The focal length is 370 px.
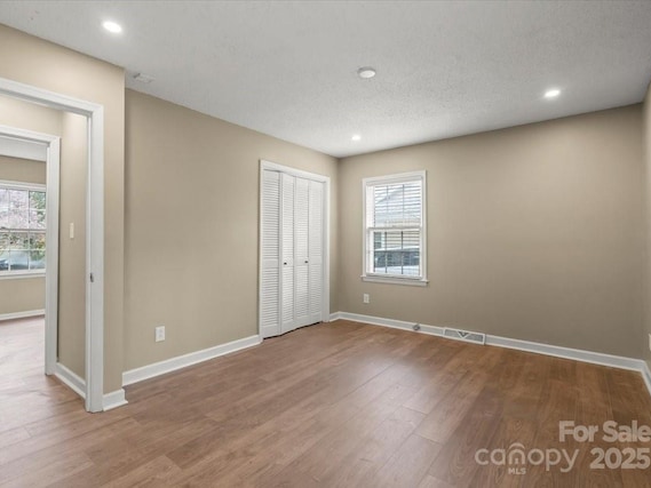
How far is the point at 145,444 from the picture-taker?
221 centimetres

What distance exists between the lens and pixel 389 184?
5184 millimetres

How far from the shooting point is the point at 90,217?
8.47 feet

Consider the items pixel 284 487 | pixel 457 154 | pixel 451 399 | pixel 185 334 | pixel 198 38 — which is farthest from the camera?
pixel 457 154

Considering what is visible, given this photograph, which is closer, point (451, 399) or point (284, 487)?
point (284, 487)

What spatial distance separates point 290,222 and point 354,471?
3.26m

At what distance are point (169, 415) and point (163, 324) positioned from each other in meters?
1.00

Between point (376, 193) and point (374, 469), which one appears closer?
point (374, 469)

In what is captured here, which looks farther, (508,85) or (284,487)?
(508,85)

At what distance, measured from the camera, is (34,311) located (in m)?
5.59

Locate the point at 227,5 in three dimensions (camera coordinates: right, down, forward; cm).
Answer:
(-57, -138, 209)

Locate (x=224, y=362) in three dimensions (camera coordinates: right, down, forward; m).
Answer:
(-1.00, 1.18, 3.61)

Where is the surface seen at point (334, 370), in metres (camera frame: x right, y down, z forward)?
(0.08, 1.19, 3.45)

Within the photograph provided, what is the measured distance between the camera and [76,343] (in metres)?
2.92

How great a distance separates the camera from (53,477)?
74.8 inches

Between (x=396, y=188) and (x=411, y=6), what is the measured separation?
3123mm

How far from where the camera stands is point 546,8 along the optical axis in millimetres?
2172

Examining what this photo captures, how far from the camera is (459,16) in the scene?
7.31 ft

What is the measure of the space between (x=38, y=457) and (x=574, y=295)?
4.63 m

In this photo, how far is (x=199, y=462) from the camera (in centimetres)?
206

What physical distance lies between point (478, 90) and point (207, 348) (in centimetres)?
353

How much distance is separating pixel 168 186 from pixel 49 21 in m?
1.47

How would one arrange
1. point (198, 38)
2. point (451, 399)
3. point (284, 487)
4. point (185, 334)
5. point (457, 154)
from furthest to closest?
point (457, 154), point (185, 334), point (451, 399), point (198, 38), point (284, 487)
